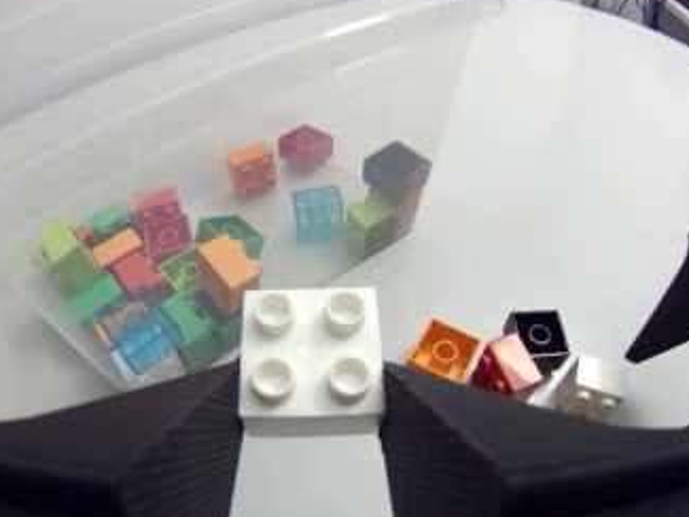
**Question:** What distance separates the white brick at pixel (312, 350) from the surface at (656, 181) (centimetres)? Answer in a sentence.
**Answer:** Measured in 3D, the distance from the white brick at pixel (312, 350) to the surface at (656, 181) is 43.3 cm.

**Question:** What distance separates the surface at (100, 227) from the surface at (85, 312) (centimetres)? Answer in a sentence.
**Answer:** Measured in 3D, the distance from the surface at (100, 227) to the surface at (85, 312) is 4.3 cm.

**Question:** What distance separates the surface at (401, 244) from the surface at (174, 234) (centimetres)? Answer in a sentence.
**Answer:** Measured in 3D, the distance from the surface at (401, 244) to the surface at (174, 234) is 18.6 cm.

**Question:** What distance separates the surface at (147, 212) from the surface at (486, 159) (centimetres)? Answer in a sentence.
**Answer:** Measured in 3D, the distance from the surface at (147, 212) to the surface at (486, 159) is 31.6 cm.

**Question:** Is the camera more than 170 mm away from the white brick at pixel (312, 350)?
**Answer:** no

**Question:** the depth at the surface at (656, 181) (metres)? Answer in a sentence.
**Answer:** In this image, the depth of the surface at (656, 181) is roughly 0.392 m.

